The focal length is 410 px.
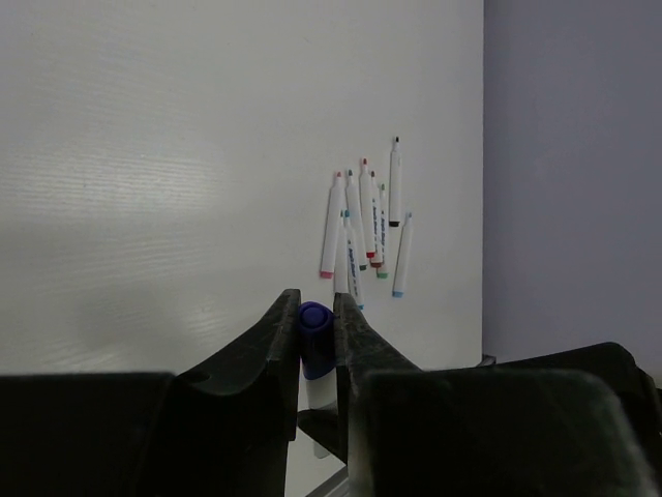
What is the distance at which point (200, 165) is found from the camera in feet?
0.994

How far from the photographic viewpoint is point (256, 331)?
0.102 metres

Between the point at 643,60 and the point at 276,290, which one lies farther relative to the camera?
the point at 643,60

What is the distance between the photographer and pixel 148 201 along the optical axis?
274 millimetres

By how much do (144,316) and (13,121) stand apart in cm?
13.5

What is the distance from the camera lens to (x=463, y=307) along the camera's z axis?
69.4cm

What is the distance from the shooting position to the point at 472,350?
73.4 centimetres

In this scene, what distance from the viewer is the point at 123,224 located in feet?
0.862

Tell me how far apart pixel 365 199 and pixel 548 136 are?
44.2cm

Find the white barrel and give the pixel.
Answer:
(319,399)

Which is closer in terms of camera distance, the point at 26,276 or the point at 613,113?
the point at 26,276

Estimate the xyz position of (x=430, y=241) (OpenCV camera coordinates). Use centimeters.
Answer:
(14.1, -1.8, 58.9)

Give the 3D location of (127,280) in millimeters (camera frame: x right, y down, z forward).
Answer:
(-136, 17, 266)

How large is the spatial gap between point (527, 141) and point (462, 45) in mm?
208

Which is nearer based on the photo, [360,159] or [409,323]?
[360,159]

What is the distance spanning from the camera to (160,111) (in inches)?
10.96

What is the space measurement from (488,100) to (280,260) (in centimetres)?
59.6

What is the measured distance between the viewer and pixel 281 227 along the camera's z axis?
36.8cm
